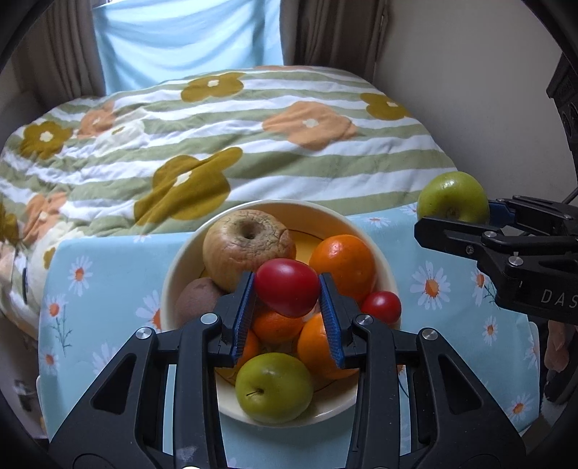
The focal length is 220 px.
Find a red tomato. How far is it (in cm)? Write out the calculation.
Location: (288, 285)
Endpoints: (274, 310), (299, 261)
Span in pixels = √((299 − 274)² + (310 − 261)²) = 55 px
Physical span ≈ 2.8 cm
Distance = focal length × physical span / span in pixels = 220 × 2.8 / 55 = 11.2 cm
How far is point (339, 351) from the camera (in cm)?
6.9
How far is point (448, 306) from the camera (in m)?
0.194
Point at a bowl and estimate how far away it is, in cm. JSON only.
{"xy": [311, 223], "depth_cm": 22.0}
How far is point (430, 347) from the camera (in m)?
0.058
